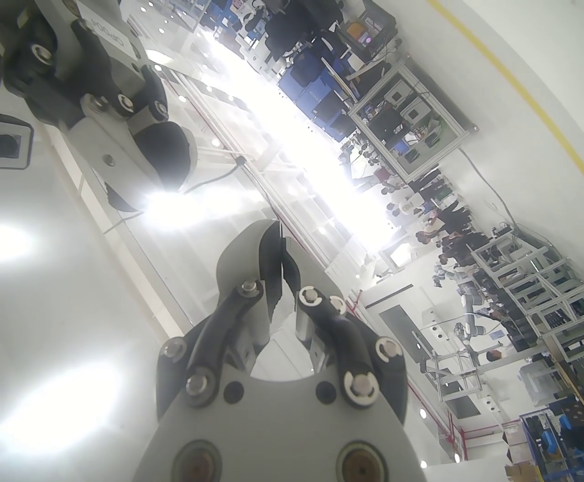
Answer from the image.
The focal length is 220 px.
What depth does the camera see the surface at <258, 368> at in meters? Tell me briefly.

2.43 m or so.

